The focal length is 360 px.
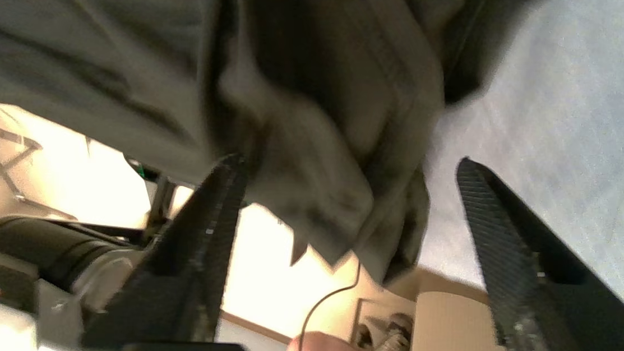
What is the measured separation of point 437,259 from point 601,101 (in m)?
0.143

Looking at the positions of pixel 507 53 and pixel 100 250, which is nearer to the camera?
pixel 507 53

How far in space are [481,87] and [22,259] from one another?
548 mm

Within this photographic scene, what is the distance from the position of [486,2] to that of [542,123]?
0.065 metres

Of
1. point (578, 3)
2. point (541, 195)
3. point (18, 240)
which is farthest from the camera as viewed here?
point (18, 240)

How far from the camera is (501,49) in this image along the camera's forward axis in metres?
0.154

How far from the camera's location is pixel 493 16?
0.149 meters

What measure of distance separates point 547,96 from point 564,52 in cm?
2.1

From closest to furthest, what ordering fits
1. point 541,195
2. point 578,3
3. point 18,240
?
point 578,3 < point 541,195 < point 18,240

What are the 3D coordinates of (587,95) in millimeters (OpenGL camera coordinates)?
(122, 36, -156)

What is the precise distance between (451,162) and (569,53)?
75mm

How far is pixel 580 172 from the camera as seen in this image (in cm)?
18.1

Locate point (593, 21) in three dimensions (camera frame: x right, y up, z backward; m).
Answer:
(0.111, 0.061, -0.138)

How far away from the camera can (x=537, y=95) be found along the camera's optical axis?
0.162 m

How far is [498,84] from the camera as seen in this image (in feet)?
0.540

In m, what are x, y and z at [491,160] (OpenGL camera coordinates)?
(0.096, 0.008, -0.191)

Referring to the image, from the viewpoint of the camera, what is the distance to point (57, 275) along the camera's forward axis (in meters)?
0.453

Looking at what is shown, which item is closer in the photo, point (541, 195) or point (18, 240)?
point (541, 195)

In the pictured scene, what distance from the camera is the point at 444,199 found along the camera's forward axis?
21.7 cm

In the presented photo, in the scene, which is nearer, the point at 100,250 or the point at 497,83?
the point at 497,83

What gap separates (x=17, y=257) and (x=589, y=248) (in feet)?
1.943

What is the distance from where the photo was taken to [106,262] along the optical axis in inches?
19.69

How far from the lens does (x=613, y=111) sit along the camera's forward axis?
157 mm
